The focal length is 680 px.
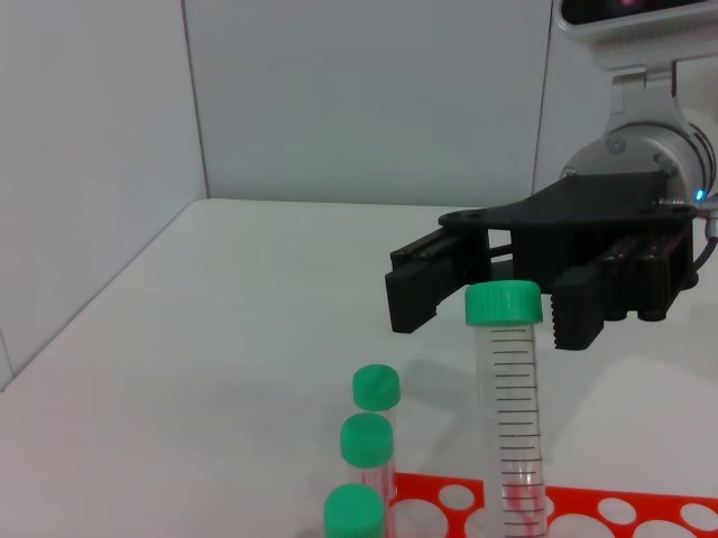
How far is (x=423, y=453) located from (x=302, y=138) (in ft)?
1.458

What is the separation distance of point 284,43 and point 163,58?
125 mm

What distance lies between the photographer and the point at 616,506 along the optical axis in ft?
1.024

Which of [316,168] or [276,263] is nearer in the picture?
[276,263]

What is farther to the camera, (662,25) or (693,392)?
(693,392)

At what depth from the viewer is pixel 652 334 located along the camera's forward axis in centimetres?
52.9

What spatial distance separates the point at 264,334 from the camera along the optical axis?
0.535m

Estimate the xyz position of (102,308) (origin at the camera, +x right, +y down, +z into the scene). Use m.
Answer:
(-0.206, 0.030, 0.570)

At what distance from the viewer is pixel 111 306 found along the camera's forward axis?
1.883 feet

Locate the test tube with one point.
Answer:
(507, 416)

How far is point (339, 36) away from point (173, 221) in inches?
10.23

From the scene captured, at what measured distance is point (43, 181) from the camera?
506 millimetres

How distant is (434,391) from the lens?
0.470 m

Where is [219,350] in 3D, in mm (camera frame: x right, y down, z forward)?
(-100, 59, 516)

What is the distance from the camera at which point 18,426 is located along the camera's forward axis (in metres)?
0.442

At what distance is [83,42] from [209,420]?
0.317 meters

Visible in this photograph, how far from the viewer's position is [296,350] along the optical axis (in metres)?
0.516

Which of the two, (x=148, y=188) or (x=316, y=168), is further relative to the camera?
(x=316, y=168)
